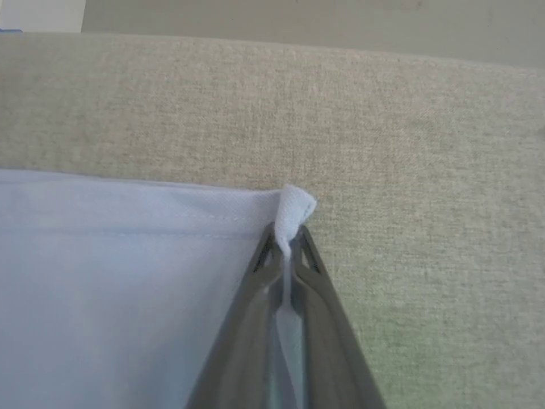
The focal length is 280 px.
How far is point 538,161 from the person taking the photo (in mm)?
119

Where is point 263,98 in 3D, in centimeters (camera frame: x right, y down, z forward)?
(-0.4, -4.4, 11.6)

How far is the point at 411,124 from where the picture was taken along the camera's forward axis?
11.5 centimetres

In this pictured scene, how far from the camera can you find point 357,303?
10.6cm

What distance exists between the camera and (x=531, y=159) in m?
0.118

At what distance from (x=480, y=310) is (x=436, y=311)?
19 millimetres

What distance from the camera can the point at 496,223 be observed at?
0.109m

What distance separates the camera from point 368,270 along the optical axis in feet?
0.351

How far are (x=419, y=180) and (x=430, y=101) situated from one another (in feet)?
0.127

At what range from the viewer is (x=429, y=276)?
0.107 m

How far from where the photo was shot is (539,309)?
0.110 m

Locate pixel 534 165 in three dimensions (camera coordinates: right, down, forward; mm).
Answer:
(115, -17, 118)

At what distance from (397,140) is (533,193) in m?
0.065

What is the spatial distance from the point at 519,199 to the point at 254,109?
0.117 meters

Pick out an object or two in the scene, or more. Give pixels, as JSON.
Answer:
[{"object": "stitched hem", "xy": [82, 199]}]
